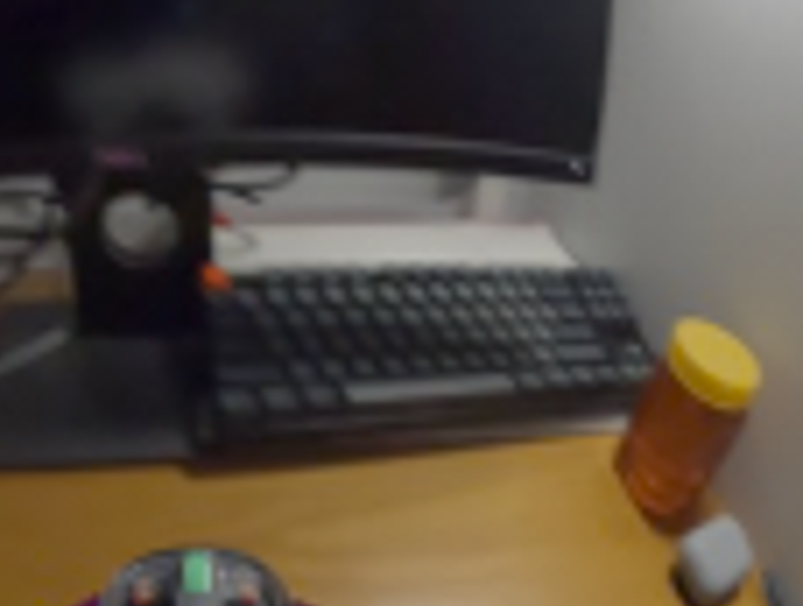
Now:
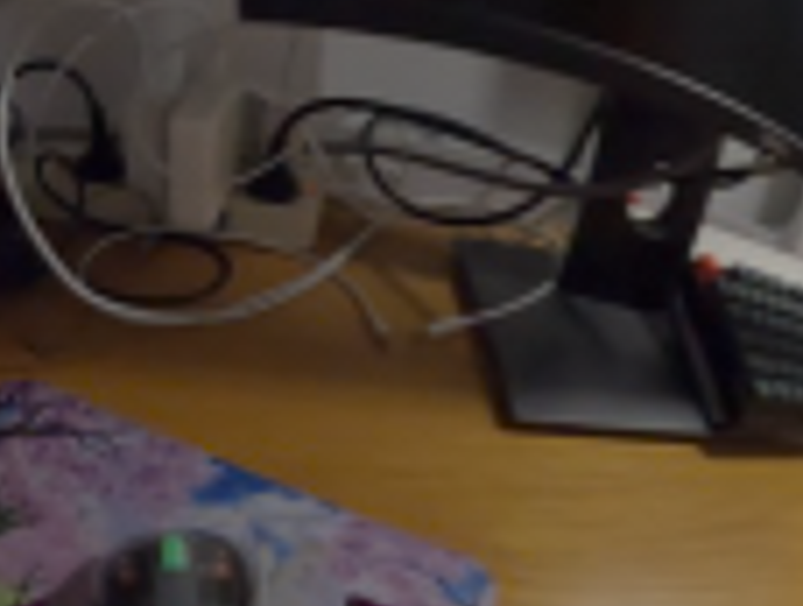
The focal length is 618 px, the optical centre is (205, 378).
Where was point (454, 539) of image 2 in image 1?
out of view
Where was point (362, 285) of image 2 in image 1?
out of view
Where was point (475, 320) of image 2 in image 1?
out of view
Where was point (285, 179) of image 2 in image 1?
out of view
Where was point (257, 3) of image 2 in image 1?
out of view
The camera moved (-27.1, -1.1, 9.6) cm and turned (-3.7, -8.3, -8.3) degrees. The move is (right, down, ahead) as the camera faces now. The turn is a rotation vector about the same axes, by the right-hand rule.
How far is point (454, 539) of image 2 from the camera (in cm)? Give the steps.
Match in image 1: out of view, so can't triangulate
Depth ≈ 25.4 cm
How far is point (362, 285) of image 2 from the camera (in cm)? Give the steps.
Match in image 1: out of view, so can't triangulate
Depth ≈ 40.0 cm
